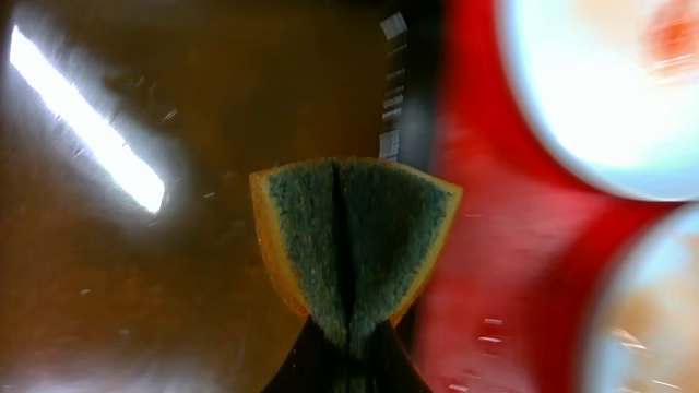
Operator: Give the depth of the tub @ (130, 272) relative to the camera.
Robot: Looks like 144 mm.
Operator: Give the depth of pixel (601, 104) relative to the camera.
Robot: Looks like 165 mm.
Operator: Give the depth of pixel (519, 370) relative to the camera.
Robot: Looks like 174 mm.
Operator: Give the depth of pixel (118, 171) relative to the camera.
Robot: Looks like 141 mm.
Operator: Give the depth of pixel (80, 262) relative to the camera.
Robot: Looks like 140 mm.
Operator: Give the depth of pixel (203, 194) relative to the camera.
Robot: Looks like 147 mm.
